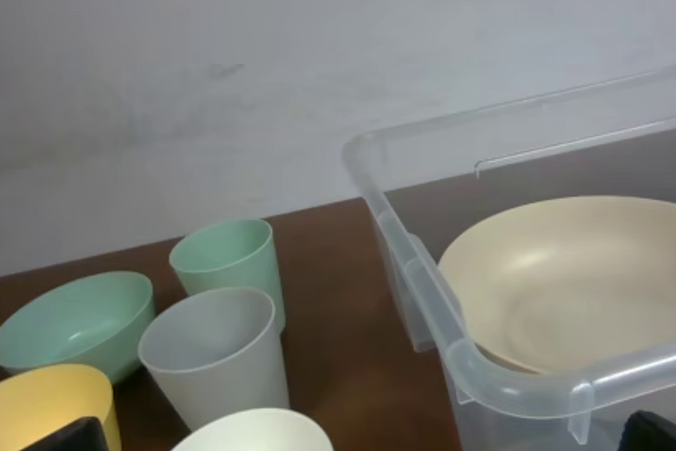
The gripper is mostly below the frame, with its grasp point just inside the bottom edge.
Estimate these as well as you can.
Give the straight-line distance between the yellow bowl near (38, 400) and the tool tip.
330 mm
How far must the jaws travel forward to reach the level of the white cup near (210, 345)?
203 mm
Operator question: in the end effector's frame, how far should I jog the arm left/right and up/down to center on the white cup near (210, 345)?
left by 100 mm and down by 124 mm
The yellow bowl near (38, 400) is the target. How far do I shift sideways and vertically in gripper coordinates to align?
left by 214 mm and down by 161 mm
